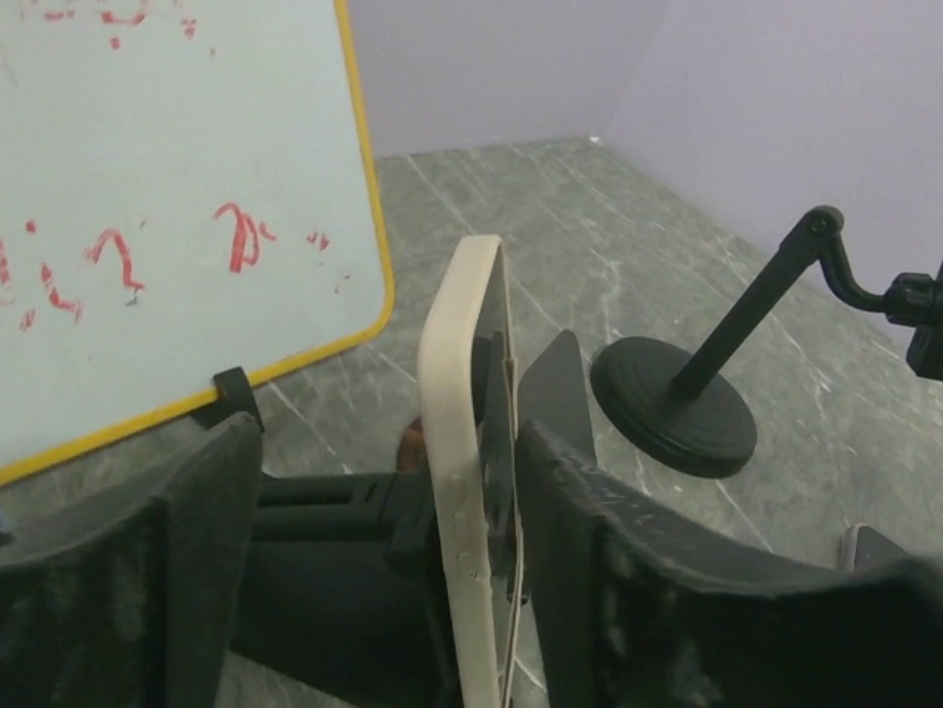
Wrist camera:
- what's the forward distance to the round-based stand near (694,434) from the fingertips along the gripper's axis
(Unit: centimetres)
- 12.7 cm
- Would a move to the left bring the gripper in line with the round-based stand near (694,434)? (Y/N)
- N
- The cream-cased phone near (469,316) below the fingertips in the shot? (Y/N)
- N
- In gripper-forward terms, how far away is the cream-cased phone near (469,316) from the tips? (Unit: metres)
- 0.018 m
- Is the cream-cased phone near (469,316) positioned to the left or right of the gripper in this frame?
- Right
